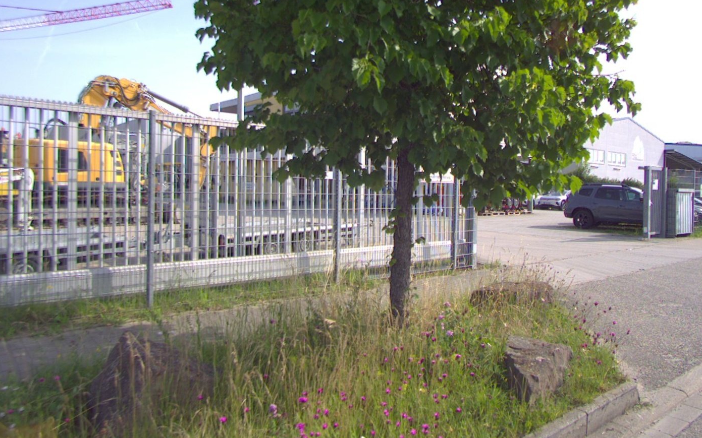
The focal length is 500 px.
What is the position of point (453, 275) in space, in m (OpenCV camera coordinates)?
(1.63, 0.86, 7.98)

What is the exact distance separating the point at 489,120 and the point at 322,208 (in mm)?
4377

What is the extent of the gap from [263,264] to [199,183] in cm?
130

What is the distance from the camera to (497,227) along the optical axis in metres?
18.1

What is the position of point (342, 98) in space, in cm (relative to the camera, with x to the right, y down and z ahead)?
(-5, -68, 288)

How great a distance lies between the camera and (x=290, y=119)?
288cm

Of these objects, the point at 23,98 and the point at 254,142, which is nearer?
the point at 254,142

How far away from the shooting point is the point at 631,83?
3167mm

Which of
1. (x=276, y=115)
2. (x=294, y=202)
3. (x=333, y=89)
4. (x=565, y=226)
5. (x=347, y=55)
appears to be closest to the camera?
(x=347, y=55)

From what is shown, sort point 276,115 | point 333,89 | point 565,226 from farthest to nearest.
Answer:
point 565,226, point 276,115, point 333,89

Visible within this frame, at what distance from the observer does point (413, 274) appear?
802 centimetres

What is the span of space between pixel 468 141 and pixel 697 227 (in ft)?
56.2

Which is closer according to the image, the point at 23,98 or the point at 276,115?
the point at 276,115

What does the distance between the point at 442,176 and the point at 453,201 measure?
2355 centimetres

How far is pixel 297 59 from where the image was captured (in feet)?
8.72

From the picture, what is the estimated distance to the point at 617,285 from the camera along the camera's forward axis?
762 centimetres

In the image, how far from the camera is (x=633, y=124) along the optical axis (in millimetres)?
51959

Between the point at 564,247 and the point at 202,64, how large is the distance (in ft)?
35.7

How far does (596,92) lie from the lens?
3.28 metres

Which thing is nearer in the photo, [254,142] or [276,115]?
[254,142]

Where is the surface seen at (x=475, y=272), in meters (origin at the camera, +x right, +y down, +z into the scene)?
(2.04, 0.84, 8.26)

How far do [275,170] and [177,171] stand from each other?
2.72 metres

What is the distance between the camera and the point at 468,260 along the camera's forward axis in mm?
8981
